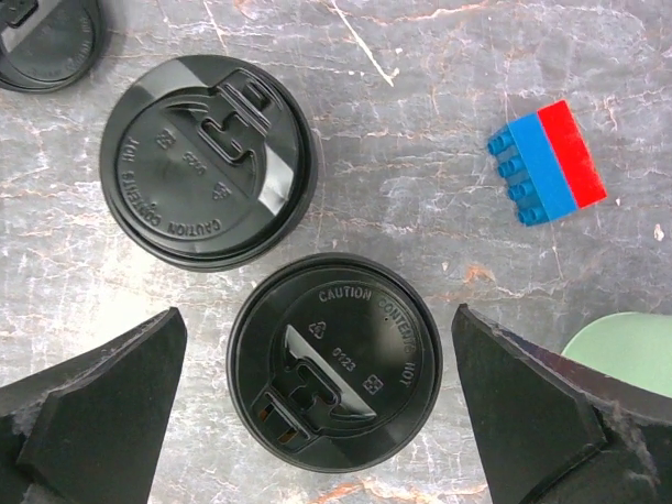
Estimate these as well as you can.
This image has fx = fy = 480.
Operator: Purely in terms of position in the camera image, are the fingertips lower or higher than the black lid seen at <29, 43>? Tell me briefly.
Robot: The fingertips are lower in the camera image.
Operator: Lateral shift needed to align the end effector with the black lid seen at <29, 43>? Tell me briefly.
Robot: About 18.6 cm left, I think.
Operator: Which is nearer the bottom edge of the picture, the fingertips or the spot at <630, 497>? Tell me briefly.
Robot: The spot at <630, 497> is nearer the bottom of the picture than the fingertips.
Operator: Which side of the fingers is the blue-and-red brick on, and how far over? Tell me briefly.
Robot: Around 13.3 cm right.
